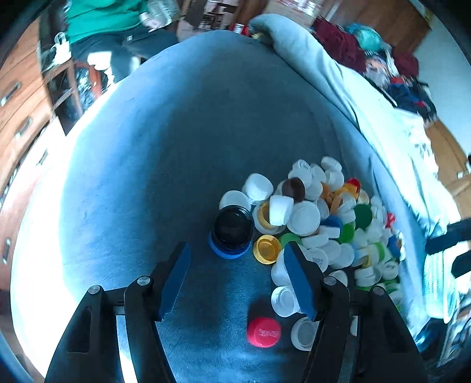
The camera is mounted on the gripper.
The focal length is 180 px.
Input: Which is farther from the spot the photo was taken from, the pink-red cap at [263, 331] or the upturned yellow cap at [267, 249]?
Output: upturned yellow cap
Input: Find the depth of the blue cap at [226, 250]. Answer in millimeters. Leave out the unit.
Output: 155
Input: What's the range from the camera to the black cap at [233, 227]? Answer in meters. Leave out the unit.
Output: 0.164
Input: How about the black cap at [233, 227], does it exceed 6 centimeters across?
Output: No
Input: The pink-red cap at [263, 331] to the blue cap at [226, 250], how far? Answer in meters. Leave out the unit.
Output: 0.084
